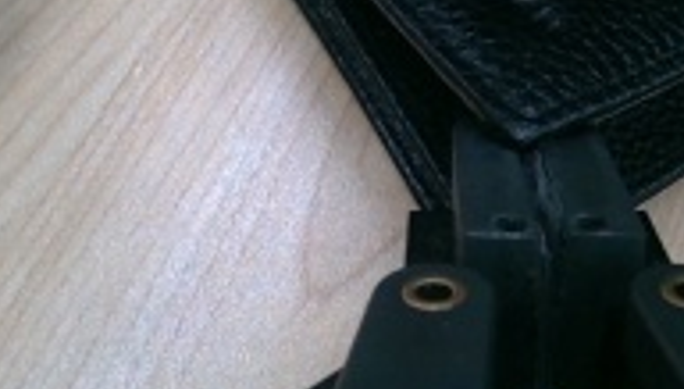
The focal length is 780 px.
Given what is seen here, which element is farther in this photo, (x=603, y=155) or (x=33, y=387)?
(x=33, y=387)

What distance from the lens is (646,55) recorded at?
86mm

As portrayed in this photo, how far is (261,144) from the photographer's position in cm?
13.3

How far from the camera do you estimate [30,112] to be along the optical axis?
0.435 feet

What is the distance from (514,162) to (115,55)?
8.0 centimetres

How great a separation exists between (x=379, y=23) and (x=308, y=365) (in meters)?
0.053

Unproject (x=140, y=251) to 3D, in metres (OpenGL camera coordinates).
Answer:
(-0.031, -0.009, -0.127)

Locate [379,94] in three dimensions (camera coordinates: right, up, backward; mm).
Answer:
(6, 15, -114)

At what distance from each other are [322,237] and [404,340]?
64 mm

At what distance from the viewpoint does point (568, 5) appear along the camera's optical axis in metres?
0.090

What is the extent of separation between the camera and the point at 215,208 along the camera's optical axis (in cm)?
12.9

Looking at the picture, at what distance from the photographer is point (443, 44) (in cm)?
8.9

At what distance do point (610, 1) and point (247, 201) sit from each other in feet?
0.220

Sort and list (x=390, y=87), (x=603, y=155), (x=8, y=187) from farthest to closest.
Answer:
(x=8, y=187)
(x=390, y=87)
(x=603, y=155)

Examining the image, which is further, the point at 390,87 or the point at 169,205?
the point at 169,205

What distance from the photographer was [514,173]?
0.084 meters

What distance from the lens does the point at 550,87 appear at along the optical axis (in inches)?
3.34

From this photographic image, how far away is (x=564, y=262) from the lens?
7.4 cm

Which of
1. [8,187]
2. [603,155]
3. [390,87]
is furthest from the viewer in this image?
[8,187]

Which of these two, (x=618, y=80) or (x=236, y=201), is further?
(x=236, y=201)

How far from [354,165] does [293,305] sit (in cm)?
2.5

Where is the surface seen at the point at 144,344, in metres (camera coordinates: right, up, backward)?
(-0.029, -0.022, -0.122)

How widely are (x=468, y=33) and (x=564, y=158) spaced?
19 mm
